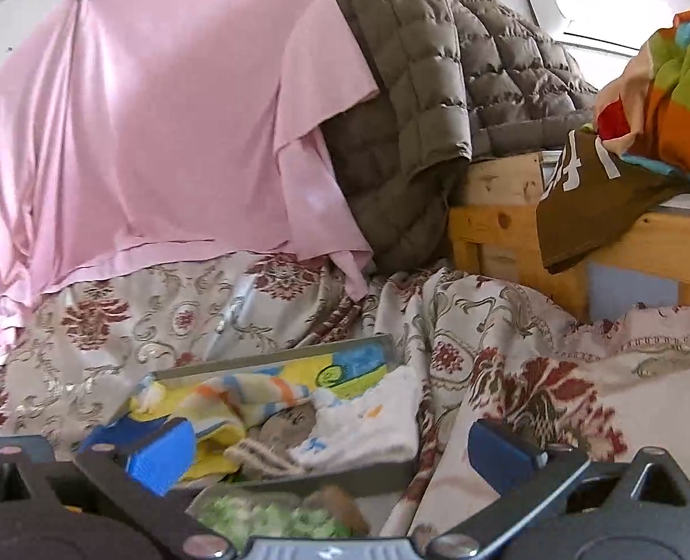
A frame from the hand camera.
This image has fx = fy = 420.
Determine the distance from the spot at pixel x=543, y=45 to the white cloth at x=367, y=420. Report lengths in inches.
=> approx 31.3 in
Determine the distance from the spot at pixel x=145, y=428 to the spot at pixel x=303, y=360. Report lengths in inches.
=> approx 8.6 in
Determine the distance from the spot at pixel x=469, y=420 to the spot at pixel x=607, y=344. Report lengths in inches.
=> approx 6.6 in
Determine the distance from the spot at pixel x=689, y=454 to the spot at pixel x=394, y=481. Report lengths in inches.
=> approx 8.0 in
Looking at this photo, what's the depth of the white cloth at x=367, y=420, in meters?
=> About 0.316 m from the camera.
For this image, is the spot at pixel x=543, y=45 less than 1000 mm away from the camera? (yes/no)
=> yes
